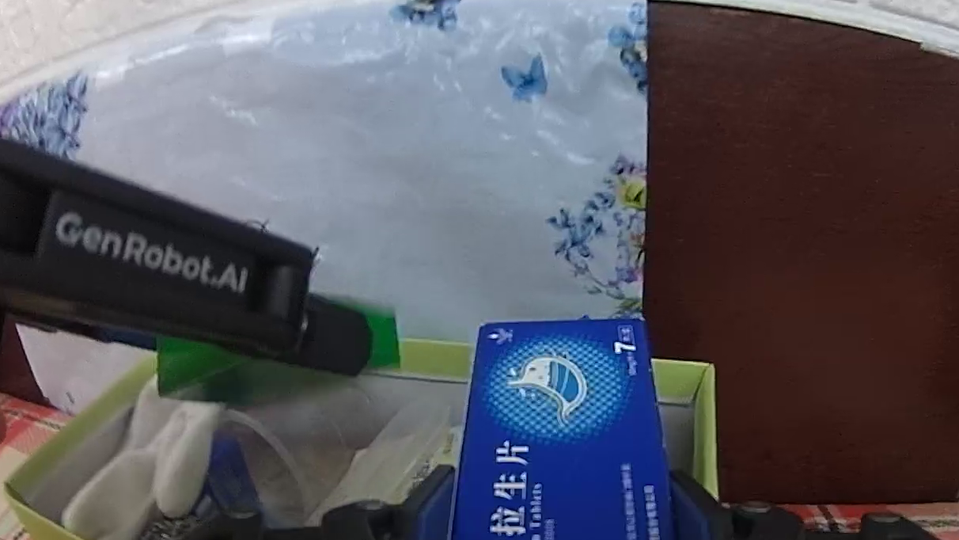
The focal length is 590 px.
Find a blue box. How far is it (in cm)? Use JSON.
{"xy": [563, 536], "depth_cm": 11.2}
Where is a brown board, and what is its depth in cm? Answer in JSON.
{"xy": [849, 193], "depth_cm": 23.2}
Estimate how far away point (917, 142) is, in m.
0.218
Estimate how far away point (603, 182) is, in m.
0.245
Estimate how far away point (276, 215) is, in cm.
26.6
